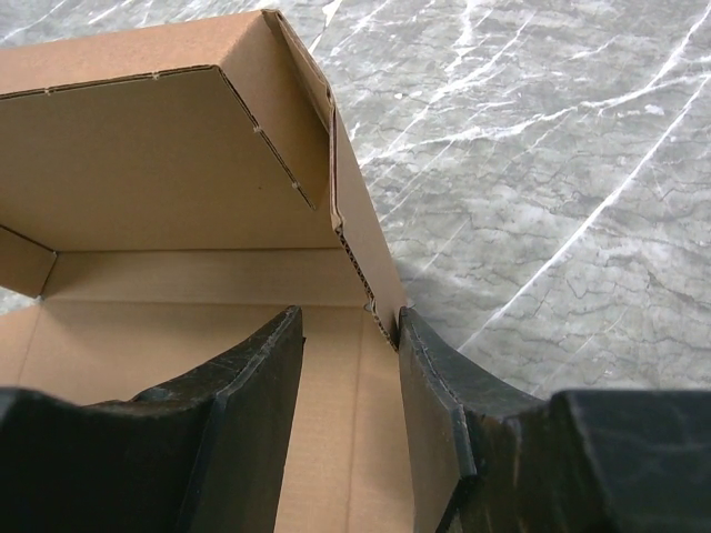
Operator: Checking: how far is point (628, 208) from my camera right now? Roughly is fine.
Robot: 20 cm from the camera.
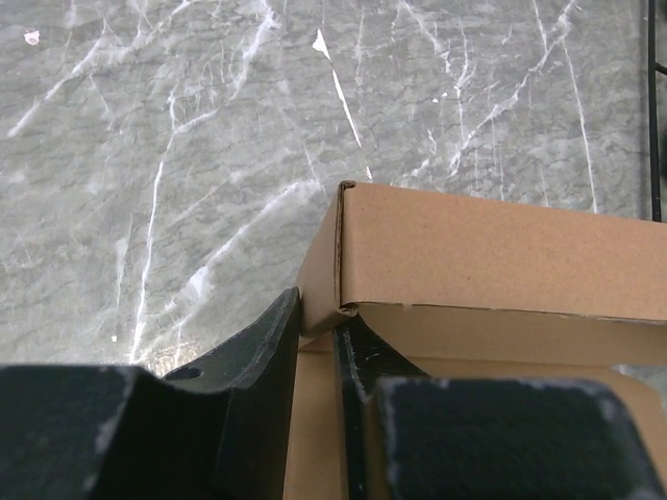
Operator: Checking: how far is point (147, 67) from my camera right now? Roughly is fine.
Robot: 25 cm from the camera.
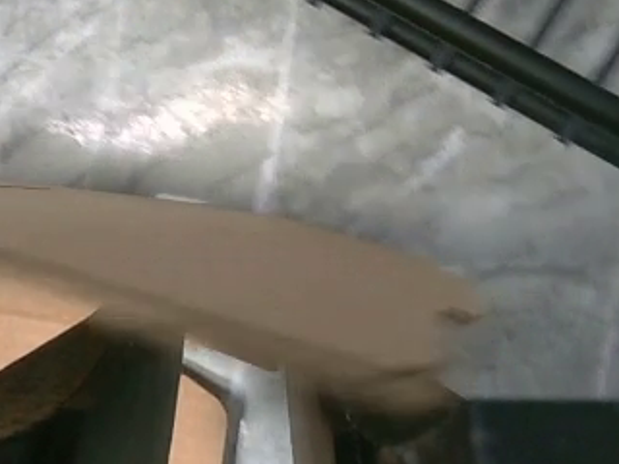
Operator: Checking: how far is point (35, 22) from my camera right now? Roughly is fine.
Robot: 17 cm from the camera.
